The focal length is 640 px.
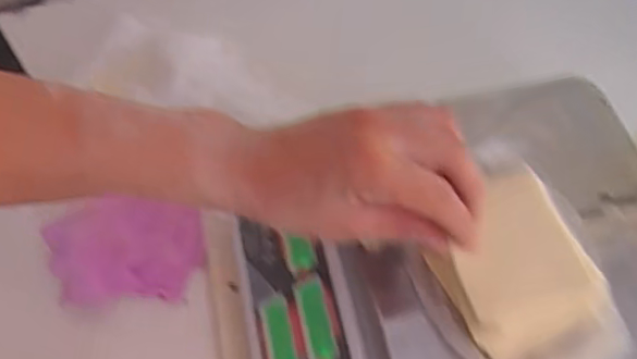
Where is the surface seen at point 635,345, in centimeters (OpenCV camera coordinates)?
(19.2, 10.0, 39.2)

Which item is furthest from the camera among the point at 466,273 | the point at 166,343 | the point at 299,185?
the point at 166,343

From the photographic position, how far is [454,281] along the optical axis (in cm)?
39.7

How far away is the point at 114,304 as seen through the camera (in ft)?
1.802

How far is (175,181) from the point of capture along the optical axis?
1.203 feet

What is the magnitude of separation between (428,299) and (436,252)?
0.038 meters

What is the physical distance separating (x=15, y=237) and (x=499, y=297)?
0.468 m

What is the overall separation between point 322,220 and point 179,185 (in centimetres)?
8.5

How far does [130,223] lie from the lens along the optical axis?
1.827 feet

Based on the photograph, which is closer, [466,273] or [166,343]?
[466,273]

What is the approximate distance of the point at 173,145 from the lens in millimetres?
365

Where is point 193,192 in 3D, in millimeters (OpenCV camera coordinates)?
(-73, 7, 371)

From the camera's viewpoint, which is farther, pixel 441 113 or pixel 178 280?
pixel 178 280

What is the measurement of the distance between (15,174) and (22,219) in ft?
0.989

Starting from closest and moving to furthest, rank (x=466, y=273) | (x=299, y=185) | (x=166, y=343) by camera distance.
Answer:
1. (x=299, y=185)
2. (x=466, y=273)
3. (x=166, y=343)

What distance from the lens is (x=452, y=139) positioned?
380 mm

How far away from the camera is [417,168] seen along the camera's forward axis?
35.9 centimetres

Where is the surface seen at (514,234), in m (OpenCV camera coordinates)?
(0.123, 0.034, 0.404)

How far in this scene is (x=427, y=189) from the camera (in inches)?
14.36

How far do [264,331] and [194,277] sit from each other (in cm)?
10.1

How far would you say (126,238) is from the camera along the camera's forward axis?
0.554 m

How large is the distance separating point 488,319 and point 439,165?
9.5 cm

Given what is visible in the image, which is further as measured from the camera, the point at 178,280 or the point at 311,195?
the point at 178,280
